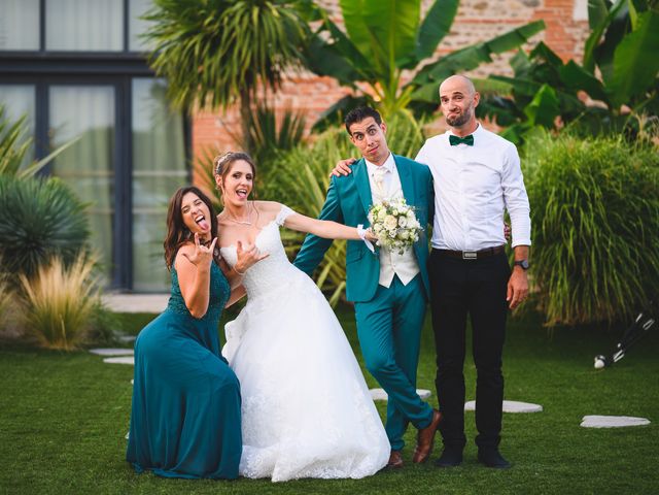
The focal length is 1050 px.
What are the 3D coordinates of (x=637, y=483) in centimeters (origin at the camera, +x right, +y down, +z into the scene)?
(128, 98, 439)

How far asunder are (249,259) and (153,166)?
892 centimetres

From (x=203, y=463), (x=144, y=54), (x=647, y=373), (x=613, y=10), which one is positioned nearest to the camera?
(x=203, y=463)

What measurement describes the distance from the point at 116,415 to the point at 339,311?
513 cm

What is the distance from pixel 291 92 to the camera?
13.2m

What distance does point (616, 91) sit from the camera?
10.1m

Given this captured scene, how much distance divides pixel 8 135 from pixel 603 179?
5.50 metres

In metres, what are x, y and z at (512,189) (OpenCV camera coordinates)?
(0.82, -0.26, 4.75)

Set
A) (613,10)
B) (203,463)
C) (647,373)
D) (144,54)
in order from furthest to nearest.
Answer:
(144,54) > (613,10) > (647,373) > (203,463)

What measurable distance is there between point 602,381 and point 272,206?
10.7ft

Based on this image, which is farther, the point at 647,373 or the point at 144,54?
the point at 144,54

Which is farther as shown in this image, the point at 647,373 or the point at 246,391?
the point at 647,373

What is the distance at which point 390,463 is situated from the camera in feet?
15.4

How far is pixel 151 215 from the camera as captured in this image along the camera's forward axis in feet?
43.9

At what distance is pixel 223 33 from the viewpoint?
10508 mm

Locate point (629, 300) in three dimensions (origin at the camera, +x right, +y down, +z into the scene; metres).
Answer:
(2.38, 0.42, 8.36)

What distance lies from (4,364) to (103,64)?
6080mm

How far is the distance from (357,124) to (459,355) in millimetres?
1144

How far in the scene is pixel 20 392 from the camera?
6.76 m

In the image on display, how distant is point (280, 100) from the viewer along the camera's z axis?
1320 cm

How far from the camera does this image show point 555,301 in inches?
323

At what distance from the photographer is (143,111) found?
43.8 ft

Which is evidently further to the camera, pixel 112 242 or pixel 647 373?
pixel 112 242
